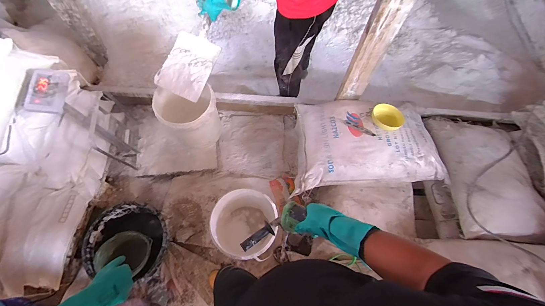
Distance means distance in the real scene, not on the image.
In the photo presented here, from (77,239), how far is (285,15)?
1552 mm

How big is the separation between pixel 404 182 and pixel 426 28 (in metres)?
1.52

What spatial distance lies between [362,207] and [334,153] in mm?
315

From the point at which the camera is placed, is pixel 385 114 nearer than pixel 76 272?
Yes

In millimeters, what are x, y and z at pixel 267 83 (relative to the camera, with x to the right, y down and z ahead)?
(-40, -533, 1870)

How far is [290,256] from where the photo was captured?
3.880ft

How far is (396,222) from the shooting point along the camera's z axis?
47.11 inches

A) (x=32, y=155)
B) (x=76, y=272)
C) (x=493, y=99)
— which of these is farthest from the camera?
(x=493, y=99)

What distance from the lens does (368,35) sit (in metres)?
0.94

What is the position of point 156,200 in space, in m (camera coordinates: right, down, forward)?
(-0.736, 0.300, 1.535)

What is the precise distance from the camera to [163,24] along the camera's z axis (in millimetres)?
1709

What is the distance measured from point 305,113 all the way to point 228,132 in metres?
0.59

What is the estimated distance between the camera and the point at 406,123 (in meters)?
1.21

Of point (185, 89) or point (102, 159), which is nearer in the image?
point (185, 89)

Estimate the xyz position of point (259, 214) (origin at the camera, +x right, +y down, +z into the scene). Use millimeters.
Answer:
(-78, 358, 1422)

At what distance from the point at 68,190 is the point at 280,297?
136.5cm

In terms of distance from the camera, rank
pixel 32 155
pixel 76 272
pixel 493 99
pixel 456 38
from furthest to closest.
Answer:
1. pixel 456 38
2. pixel 493 99
3. pixel 76 272
4. pixel 32 155

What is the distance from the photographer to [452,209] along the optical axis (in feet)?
4.14

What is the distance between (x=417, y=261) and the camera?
1.457 feet

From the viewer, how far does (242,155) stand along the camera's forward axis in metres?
1.63

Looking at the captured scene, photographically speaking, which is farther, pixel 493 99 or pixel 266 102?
pixel 493 99

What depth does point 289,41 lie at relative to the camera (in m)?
1.14

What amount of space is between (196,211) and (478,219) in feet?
4.85
